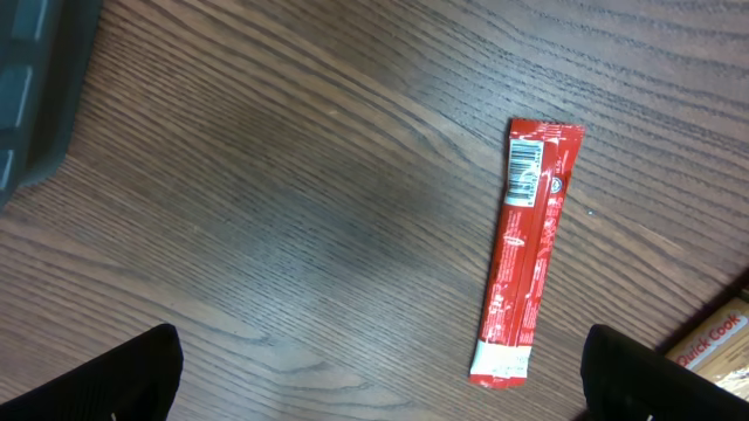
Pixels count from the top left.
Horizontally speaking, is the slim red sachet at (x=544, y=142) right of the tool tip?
Yes
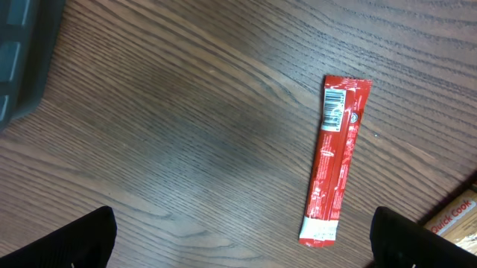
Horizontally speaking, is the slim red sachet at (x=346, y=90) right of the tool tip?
Yes
